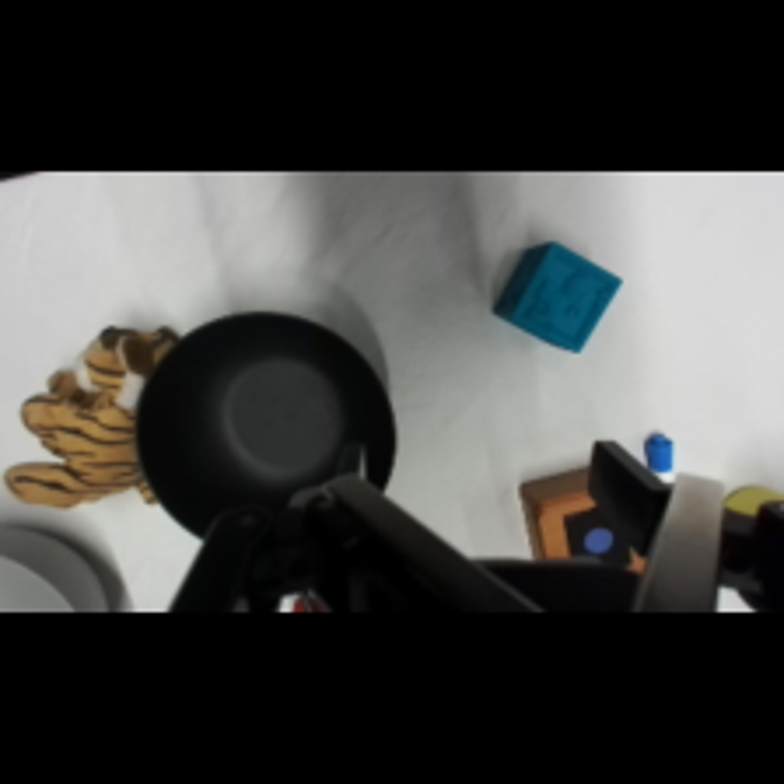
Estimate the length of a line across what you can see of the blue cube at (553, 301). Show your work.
True span ~ 5.5 cm
Opposite edges: (536, 333), (579, 257)
Apparent span = sqrt((579 - 536)**2 + (333 - 257)**2) = 87 px
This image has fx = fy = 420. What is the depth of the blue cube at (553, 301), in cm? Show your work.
Depth = focal length * true span / apparent span = 420 * 5.5 / 87 = 26.6 cm
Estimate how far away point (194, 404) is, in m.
0.316
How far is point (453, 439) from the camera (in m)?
0.351
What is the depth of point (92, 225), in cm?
30.7
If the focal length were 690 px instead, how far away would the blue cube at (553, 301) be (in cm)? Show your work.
Depth = focal length * true span / apparent span = 690 * 5.5 / 87 = 43.6 cm
